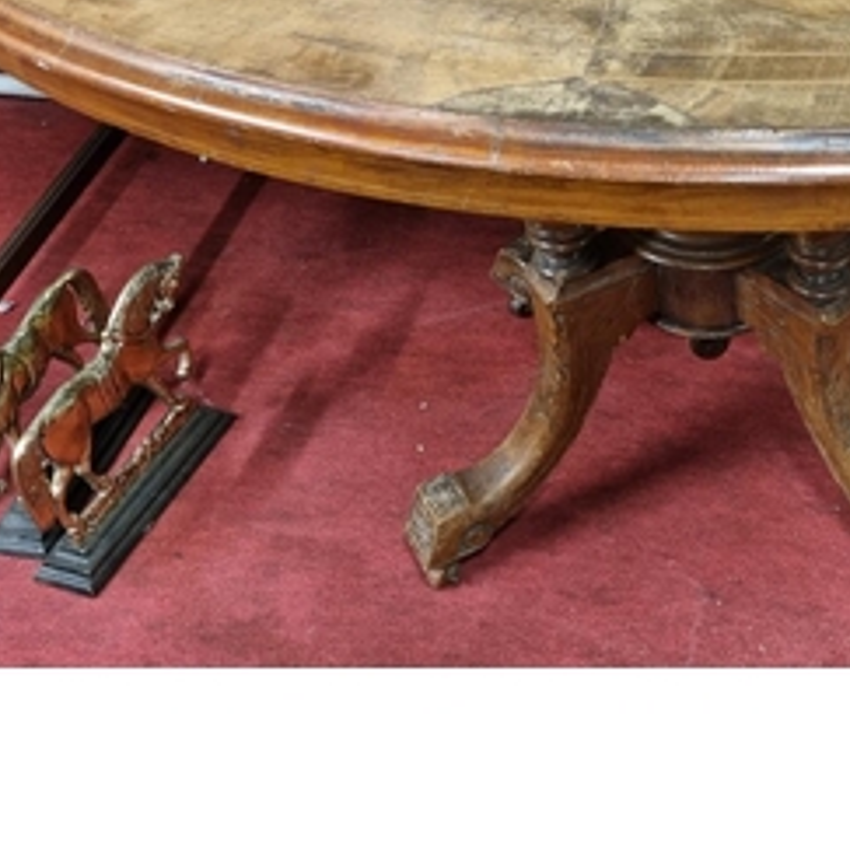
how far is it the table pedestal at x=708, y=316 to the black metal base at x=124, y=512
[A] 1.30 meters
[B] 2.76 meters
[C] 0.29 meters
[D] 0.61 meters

[D]

